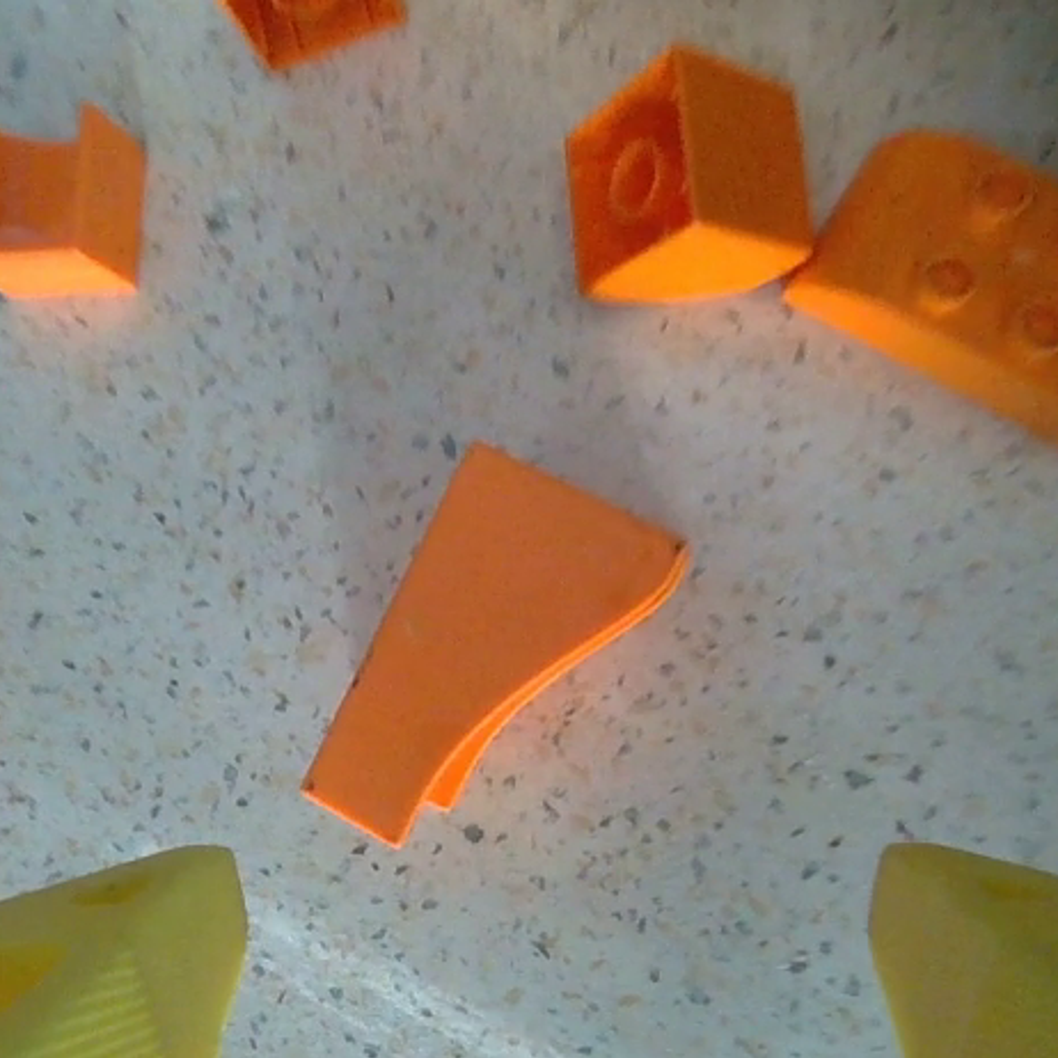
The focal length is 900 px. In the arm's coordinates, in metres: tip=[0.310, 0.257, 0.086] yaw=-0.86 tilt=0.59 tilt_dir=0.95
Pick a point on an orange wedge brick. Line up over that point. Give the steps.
Orange wedge brick: at (992, 275)
Going straight down, the gripper lands at: (616, 791)
Error right in the image: about 0.064 m
Error up in the image: about 0.083 m
Image right, in the arm's axes = (cos(yaw), sin(yaw)) = (cos(-0.86), sin(-0.86)) = (0.652, -0.758)
Image up, in the arm's axes = (-sin(yaw), cos(yaw)) = (0.758, 0.652)
Move = error right * image right + error up * image up = 0.064 * (0.652, -0.758) + 0.083 * (0.758, 0.652) = (0.105, 0.006) m
Goal = tip + move = (0.310, 0.257) + (0.105, 0.006) = (0.415, 0.263) m
Distance to move = sqrt(0.105^2 + 0.006^2) = 0.105 m
Lined up before moving (within 0.02 m)? 0.105 >= 0.02, so no
